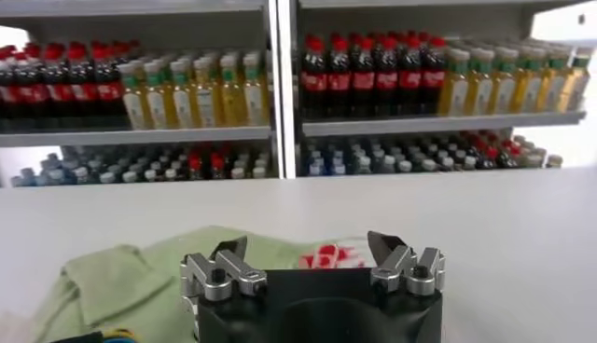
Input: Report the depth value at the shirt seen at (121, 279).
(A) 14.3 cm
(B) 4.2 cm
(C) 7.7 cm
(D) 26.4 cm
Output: D
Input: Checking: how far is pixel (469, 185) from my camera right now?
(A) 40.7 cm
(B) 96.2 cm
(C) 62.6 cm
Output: A
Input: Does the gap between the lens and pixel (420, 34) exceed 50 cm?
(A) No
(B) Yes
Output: B
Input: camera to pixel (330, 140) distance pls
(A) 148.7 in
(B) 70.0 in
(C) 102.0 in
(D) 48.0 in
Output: D
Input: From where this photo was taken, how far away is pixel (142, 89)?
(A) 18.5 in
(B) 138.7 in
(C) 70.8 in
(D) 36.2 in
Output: D
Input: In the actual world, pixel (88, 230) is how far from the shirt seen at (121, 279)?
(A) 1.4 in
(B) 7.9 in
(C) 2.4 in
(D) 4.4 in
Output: D
